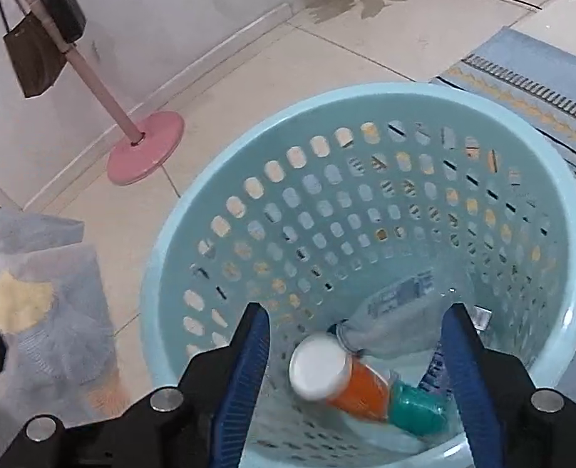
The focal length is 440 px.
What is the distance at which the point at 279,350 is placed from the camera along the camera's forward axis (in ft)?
1.23

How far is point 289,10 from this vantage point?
1794 mm

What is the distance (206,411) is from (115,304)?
128.9 centimetres

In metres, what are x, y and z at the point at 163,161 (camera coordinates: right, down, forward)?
(-0.457, -0.255, 1.542)

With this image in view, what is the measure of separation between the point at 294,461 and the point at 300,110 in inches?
9.36

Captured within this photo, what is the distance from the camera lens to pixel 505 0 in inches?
53.08

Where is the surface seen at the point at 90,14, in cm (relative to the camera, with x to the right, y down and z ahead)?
(-79.5, -81.5, 142.3)

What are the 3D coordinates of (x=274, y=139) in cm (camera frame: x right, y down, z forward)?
(-1.1, -7.1, 32.8)

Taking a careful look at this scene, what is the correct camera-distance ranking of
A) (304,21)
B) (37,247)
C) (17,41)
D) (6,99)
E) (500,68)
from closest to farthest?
1. (37,247)
2. (500,68)
3. (17,41)
4. (6,99)
5. (304,21)

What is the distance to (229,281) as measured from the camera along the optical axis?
13.25 inches

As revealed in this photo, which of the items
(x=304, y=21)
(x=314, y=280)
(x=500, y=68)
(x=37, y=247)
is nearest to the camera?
(x=37, y=247)

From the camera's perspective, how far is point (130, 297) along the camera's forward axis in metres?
1.24

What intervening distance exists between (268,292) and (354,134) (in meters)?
0.15

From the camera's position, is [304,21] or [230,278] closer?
[230,278]

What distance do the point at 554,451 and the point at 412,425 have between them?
0.961ft

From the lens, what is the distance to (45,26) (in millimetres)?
1168

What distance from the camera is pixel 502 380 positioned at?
0.260 feet

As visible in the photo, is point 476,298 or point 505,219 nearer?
point 505,219

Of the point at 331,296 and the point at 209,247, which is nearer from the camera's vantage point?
the point at 209,247

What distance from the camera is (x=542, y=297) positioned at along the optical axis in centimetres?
22.1

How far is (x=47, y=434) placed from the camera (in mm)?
70

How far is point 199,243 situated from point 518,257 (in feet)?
0.75

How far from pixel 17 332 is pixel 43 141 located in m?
1.75
